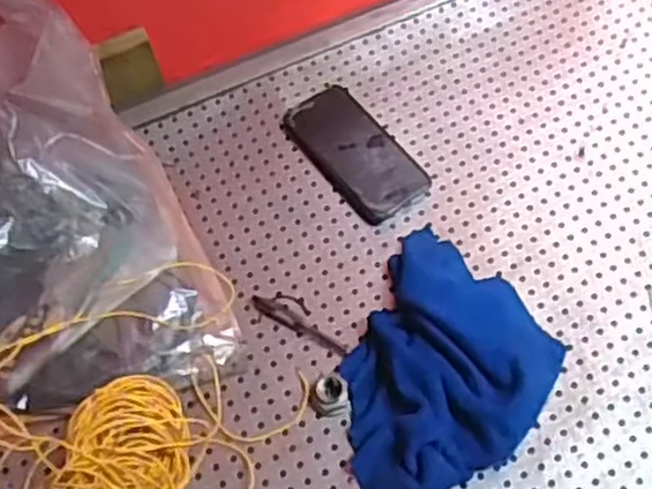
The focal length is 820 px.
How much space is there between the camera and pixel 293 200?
864 mm

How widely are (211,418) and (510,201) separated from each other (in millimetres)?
368

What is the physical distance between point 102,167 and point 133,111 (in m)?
0.129

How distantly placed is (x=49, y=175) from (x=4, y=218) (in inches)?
2.34

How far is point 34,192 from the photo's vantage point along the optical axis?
819mm

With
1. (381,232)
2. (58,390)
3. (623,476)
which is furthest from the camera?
(381,232)

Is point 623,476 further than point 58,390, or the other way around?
point 58,390

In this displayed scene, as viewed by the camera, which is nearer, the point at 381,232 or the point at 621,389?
the point at 621,389

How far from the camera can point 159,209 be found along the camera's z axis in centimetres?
84.7

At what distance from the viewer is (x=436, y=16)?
0.984m

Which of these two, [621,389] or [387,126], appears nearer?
[621,389]

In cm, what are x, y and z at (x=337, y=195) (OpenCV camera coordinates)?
(1.2, -5.1, 85.7)

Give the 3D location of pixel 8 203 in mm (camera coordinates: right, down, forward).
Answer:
(-311, -40, 821)

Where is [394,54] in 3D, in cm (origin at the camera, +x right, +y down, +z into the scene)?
(8.0, -22.3, 96.0)

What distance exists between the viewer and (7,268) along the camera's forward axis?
0.824 m

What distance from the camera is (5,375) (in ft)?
2.443

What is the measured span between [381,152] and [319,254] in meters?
0.136

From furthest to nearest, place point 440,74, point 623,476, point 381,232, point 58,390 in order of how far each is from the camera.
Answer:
point 440,74 → point 381,232 → point 58,390 → point 623,476

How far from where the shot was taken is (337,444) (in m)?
0.719

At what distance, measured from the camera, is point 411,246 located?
802 millimetres

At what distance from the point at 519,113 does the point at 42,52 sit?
0.501 m

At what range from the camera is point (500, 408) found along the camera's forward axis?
0.689 m

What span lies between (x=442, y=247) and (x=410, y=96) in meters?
0.216
